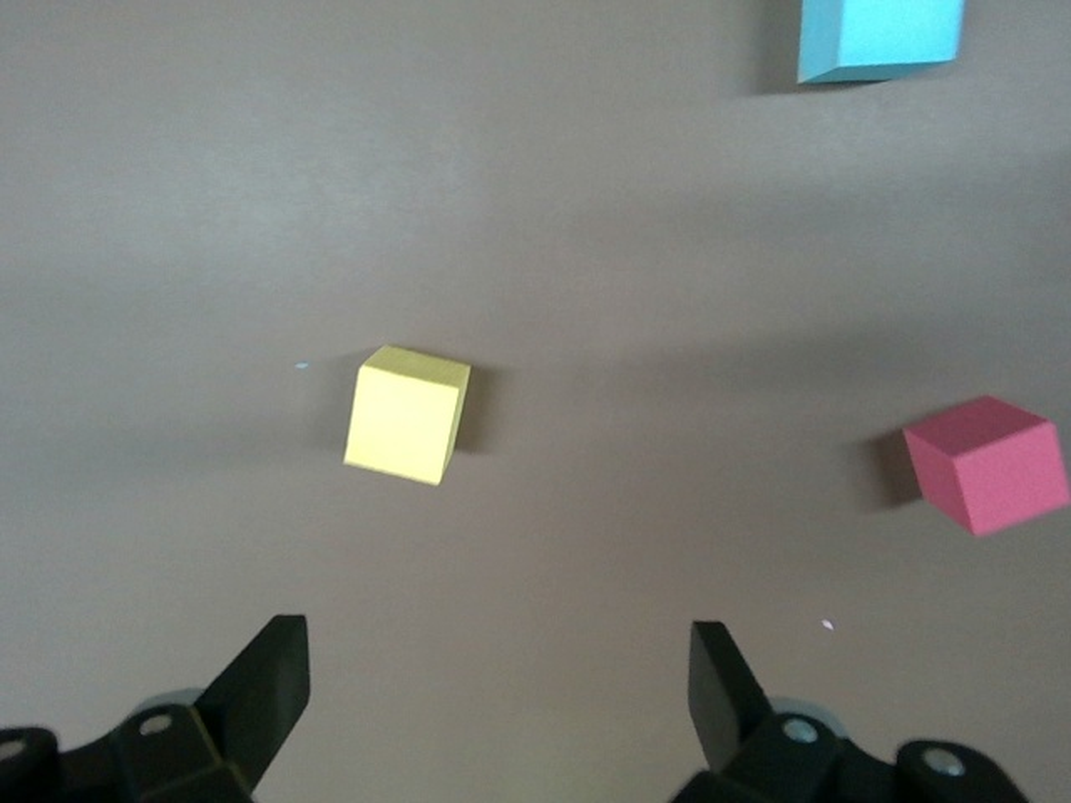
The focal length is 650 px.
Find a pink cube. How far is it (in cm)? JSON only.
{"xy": [988, 459], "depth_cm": 39.4}
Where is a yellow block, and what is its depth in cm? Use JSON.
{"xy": [410, 393], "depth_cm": 38.4}
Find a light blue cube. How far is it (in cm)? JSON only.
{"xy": [854, 40], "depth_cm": 32.7}
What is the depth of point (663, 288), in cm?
42.4
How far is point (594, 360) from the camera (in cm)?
43.9
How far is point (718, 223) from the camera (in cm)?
41.1
